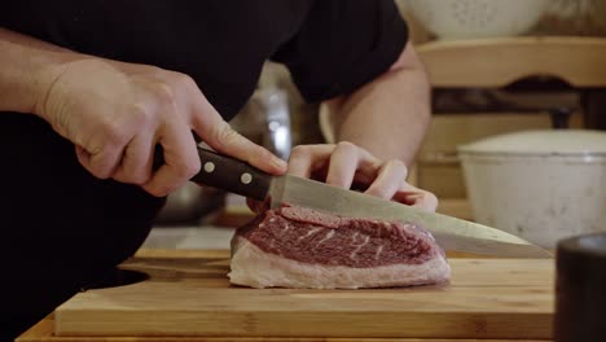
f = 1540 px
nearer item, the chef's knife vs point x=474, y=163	the chef's knife
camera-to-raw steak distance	113 centimetres
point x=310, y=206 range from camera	117 centimetres
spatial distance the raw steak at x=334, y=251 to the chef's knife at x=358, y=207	5 centimetres
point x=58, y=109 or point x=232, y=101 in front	point x=58, y=109
